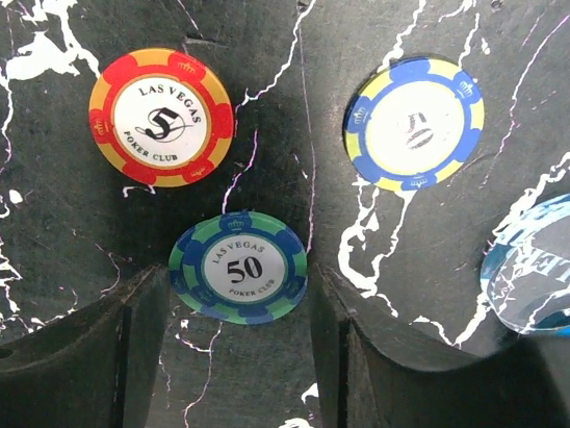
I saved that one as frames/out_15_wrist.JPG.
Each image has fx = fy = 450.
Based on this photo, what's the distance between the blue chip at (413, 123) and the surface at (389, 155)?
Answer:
From the blue chip at (413, 123) to the surface at (389, 155) it is 11 mm.
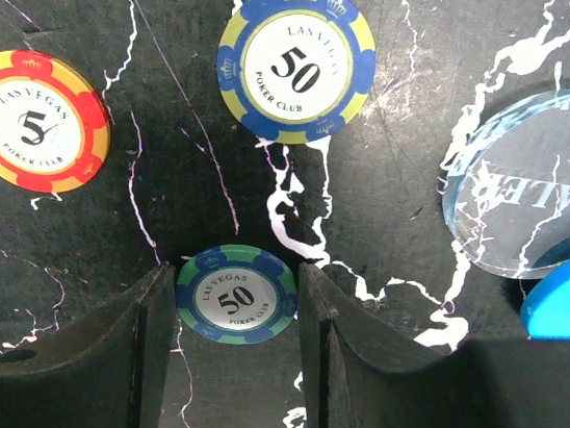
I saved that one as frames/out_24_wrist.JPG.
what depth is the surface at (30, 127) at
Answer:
The z-distance from the camera to the surface at (30, 127) is 118 mm.
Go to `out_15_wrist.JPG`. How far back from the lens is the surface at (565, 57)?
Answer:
The surface at (565, 57) appears at a camera distance of 128 mm.
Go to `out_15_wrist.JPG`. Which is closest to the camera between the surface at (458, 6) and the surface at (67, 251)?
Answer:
Comparing the surface at (458, 6) and the surface at (67, 251), the smaller distance from the camera belongs to the surface at (458, 6).
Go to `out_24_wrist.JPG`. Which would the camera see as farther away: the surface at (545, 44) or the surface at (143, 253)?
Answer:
Between the surface at (545, 44) and the surface at (143, 253), the object deeper in the scene is the surface at (143, 253).
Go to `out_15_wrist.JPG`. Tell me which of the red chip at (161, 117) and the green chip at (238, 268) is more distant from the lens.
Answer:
As for the red chip at (161, 117) and the green chip at (238, 268), the farther away is the green chip.
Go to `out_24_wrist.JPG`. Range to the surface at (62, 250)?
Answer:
From the lens, the surface at (62, 250) is about 143 mm away.
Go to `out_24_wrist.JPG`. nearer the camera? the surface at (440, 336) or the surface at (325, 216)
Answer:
Out of the surface at (440, 336) and the surface at (325, 216), closest to the camera is the surface at (325, 216).
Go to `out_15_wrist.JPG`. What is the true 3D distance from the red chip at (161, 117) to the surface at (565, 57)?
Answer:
Taking depth into account, the red chip at (161, 117) and the surface at (565, 57) are 112 mm apart.
